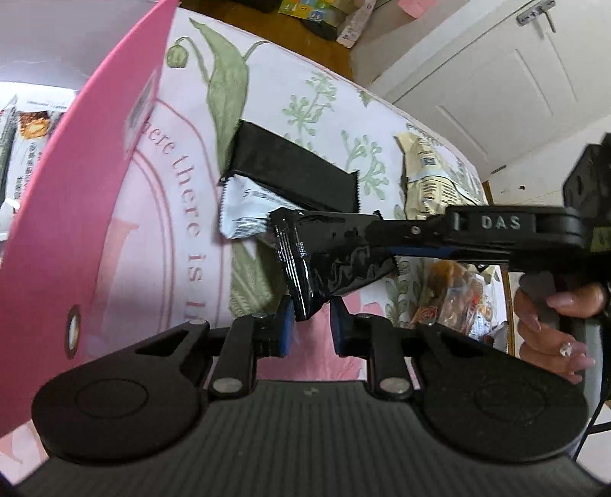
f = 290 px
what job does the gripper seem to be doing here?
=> picking up and sorting small packets
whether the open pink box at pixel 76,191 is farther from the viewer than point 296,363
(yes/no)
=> No
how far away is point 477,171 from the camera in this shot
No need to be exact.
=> 1483 millimeters
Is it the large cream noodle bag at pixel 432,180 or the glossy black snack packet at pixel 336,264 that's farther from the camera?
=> The large cream noodle bag
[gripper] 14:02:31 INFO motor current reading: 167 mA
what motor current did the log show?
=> 167 mA
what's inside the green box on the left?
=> the box is pink, with some packets inside
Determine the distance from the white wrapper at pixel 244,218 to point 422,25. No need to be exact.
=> 1213 millimeters
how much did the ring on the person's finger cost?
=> can't tell from a photo
